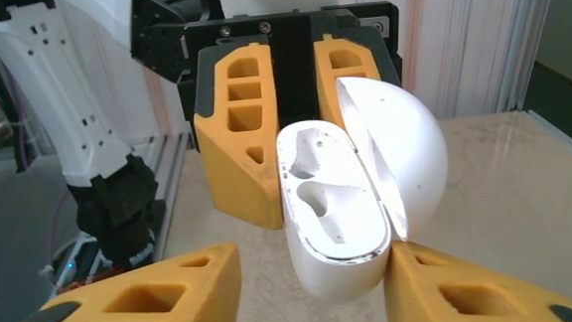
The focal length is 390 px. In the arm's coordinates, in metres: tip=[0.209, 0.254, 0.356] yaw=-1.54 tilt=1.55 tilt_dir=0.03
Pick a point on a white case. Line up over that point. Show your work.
White case: at (328, 217)
Where the gripper would land: (318, 267)
Offset right in the picture ≈ 0.003 m
Offset up in the picture ≈ 0.000 m
Picture right, in the arm's axes = (cos(yaw), sin(yaw)) = (cos(-1.54), sin(-1.54)) = (0.031, -1.000)
Picture up, in the arm's axes = (-sin(yaw), cos(yaw)) = (1.000, 0.031)
Move = offset right × picture right + offset up × picture up = 0.003 × (0.031, -1.000) + 0.000 × (1.000, 0.031) = (0.000, -0.003) m
Goal = tip + move = (0.209, 0.254) + (0.000, -0.003) = (0.209, 0.251) m
Distance to move = √(0.000² + (-0.003)²) = 0.003 m
Lined up before moving (within 0.02 m)? 0.003 < 0.02, so yes
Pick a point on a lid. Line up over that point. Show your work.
Lid: at (396, 146)
Where the gripper would land: (318, 267)
Offset right in the picture ≈ 0.017 m
Offset up in the picture ≈ 0.003 m
Picture right, in the arm's axes = (cos(yaw), sin(yaw)) = (cos(-1.54), sin(-1.54)) = (0.031, -1.000)
Picture up, in the arm's axes = (-sin(yaw), cos(yaw)) = (1.000, 0.031)
Move = offset right × picture right + offset up × picture up = 0.017 × (0.031, -1.000) + 0.003 × (1.000, 0.031) = (0.004, -0.017) m
Goal = tip + move = (0.209, 0.254) + (0.004, -0.017) = (0.213, 0.237) m
Distance to move = √(0.004² + (-0.017)²) = 0.017 m
Lined up before moving (within 0.02 m)? 0.017 < 0.02, so yes
